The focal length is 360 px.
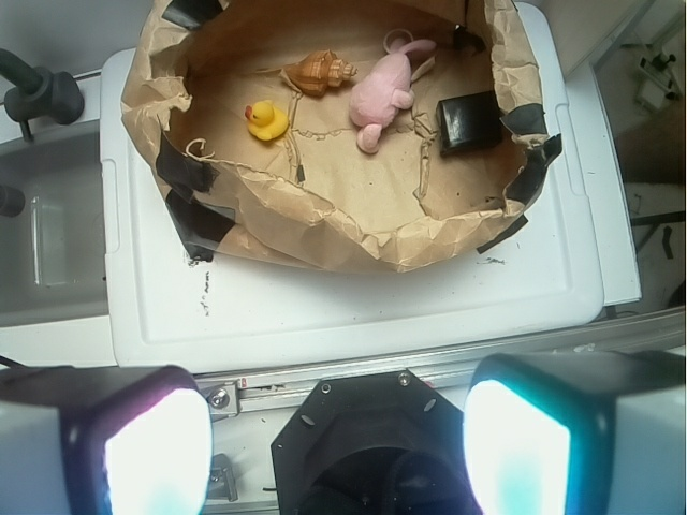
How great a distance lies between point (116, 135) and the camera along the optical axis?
30.8cm

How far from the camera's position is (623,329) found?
28.2 centimetres

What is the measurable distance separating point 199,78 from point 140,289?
0.629 ft

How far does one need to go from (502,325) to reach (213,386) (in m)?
0.241

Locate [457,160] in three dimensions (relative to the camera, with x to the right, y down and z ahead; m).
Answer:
(0.111, -0.087, 0.297)

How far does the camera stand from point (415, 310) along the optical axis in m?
0.286

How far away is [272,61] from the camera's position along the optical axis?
305 mm

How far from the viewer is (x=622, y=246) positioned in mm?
290

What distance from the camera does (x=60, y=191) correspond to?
379 millimetres

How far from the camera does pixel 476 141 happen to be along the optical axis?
277 mm

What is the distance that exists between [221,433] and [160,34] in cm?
29.0

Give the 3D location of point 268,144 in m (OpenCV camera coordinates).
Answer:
(-0.049, -0.101, 0.301)

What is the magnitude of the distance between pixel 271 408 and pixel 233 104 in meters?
0.260

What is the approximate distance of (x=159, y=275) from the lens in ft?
0.971

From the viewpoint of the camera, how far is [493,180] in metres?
0.293

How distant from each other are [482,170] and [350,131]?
0.383ft

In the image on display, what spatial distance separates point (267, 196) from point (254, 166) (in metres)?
0.126

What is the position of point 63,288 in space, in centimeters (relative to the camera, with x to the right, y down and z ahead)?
(-28.5, 2.8, 36.8)
